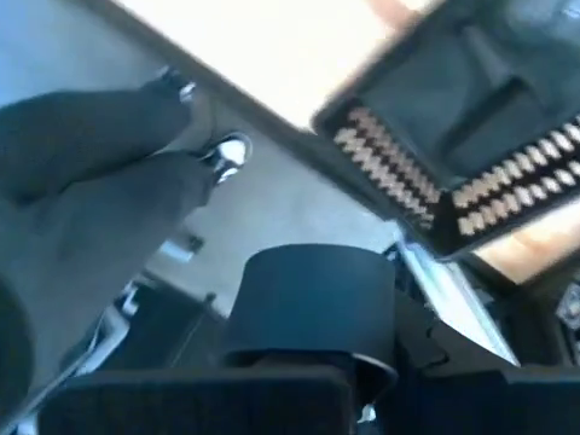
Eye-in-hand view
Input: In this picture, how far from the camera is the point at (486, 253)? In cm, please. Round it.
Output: 27 centimetres.
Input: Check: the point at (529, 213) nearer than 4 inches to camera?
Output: No.
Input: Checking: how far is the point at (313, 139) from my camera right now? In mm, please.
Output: 262 millimetres.
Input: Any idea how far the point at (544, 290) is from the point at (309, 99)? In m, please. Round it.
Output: 0.20 metres.
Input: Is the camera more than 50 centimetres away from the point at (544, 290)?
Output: No.
